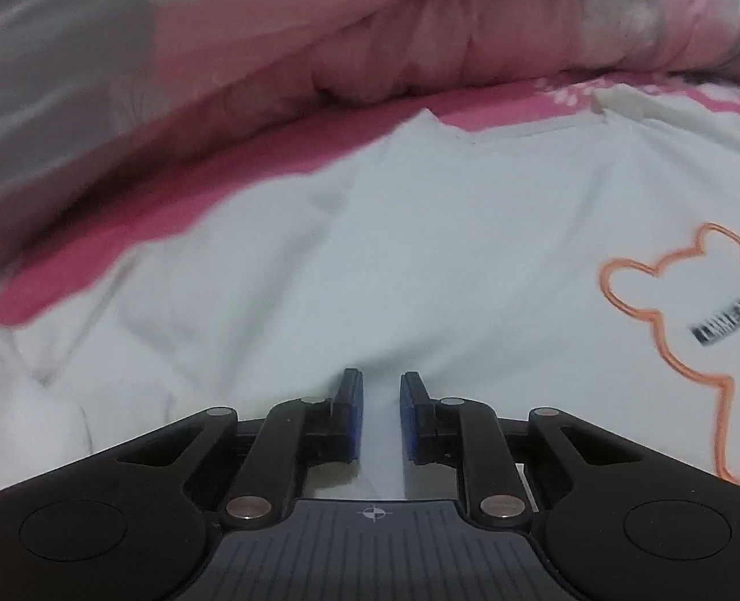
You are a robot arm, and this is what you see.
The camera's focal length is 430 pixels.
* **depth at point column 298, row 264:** 8 inches
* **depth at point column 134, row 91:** 9 inches
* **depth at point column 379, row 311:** 7 inches
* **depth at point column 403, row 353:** 7 inches
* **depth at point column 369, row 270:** 8 inches
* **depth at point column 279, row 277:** 8 inches
